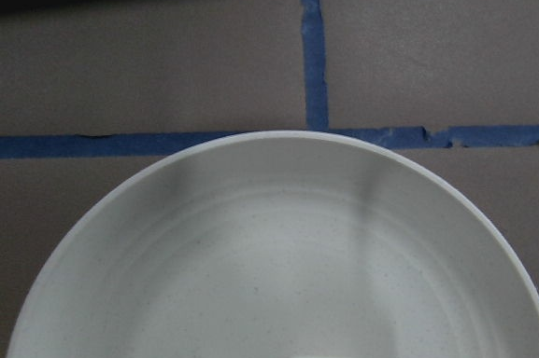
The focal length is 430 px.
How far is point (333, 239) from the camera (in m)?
0.183
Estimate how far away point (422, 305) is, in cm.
18.2
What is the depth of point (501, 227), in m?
0.192
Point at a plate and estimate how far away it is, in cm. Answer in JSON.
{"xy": [258, 249], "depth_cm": 18.1}
